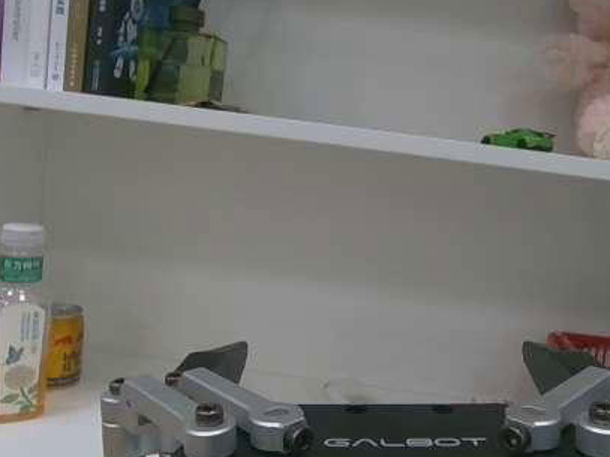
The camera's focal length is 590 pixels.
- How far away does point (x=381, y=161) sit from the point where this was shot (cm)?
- 79.6 centimetres
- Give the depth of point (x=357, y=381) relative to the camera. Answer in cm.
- 83.9 centimetres
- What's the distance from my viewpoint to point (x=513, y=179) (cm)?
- 78.1 centimetres
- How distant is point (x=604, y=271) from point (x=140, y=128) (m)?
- 0.671 metres
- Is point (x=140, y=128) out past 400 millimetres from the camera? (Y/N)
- Y
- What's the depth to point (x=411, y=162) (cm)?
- 79.2 centimetres
